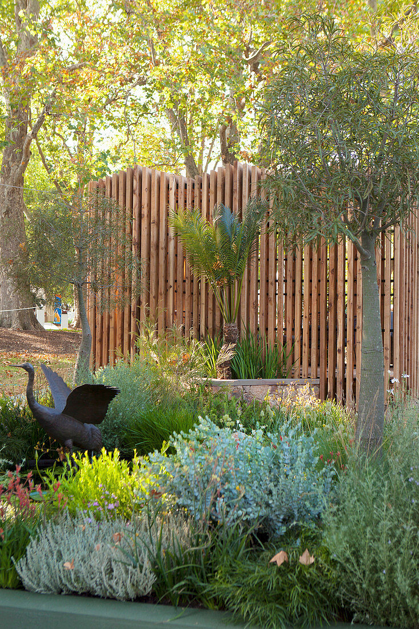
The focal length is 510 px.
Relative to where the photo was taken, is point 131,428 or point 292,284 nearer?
point 131,428

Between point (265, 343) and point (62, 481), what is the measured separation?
14.1 ft

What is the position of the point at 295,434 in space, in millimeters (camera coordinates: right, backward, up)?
(466, -2766, -647)

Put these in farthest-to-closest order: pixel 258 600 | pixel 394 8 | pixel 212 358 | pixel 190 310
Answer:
pixel 394 8, pixel 190 310, pixel 212 358, pixel 258 600

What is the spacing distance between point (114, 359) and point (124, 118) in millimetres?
6690

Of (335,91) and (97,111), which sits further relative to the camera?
(97,111)

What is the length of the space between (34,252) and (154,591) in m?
4.89

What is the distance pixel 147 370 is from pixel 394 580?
3924 mm

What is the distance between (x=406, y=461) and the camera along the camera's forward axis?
2.51m

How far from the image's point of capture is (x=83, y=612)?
1855 millimetres

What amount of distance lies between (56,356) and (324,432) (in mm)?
6451

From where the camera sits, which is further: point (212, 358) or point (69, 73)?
point (69, 73)

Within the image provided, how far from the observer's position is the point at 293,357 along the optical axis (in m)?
6.59

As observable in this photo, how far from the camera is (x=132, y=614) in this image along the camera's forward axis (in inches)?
72.8

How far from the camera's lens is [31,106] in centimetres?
1330

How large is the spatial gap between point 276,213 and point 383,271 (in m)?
3.24

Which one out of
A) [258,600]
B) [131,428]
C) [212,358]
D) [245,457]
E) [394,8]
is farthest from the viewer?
[394,8]

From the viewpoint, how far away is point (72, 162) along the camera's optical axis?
13789mm

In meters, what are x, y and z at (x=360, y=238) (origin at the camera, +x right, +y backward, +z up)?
(1.15, -3.92, 0.58)

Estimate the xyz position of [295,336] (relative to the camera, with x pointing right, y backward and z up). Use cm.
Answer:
(110, -655, -28)

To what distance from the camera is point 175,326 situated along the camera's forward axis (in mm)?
6363

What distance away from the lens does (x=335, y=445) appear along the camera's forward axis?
3.34 meters

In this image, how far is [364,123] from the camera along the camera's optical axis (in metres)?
3.13
